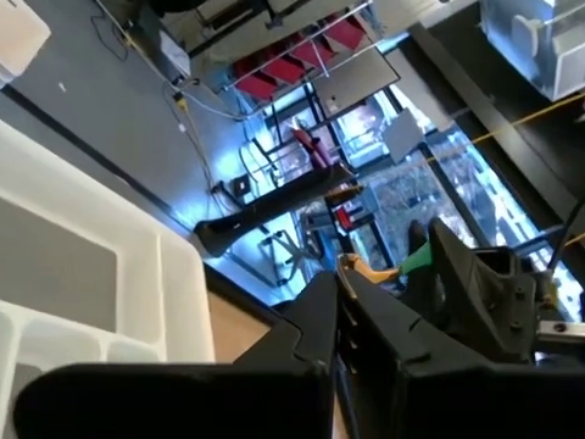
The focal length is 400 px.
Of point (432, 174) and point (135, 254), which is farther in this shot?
point (432, 174)

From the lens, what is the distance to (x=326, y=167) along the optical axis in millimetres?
2322

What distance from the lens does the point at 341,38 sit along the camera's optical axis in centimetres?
378.3

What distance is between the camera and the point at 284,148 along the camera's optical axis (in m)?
3.860

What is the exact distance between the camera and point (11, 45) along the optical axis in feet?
4.365

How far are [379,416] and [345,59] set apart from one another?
4.222 m

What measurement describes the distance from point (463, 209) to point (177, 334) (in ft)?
11.950

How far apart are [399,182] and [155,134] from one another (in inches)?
93.54

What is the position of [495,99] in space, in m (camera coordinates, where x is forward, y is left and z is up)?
(3.708, -1.923, 1.138)

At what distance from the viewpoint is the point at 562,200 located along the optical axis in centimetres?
321.6

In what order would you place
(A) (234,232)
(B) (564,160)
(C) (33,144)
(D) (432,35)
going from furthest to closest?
(D) (432,35) > (B) (564,160) > (A) (234,232) > (C) (33,144)

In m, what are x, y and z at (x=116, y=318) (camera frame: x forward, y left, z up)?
(0.342, 0.153, -0.087)

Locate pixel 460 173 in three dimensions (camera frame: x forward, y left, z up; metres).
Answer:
(3.705, -1.583, 0.432)

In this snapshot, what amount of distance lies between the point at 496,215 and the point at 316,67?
2.177 meters

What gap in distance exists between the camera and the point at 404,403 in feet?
0.188

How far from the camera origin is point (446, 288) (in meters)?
0.207

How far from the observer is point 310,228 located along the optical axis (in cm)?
343.2

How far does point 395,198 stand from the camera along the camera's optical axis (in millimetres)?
3845

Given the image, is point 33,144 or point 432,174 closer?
point 33,144

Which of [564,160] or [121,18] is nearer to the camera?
[121,18]

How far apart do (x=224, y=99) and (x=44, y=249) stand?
12.851 feet

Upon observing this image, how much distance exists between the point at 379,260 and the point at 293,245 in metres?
0.809

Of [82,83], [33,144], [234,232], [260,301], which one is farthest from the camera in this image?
[234,232]
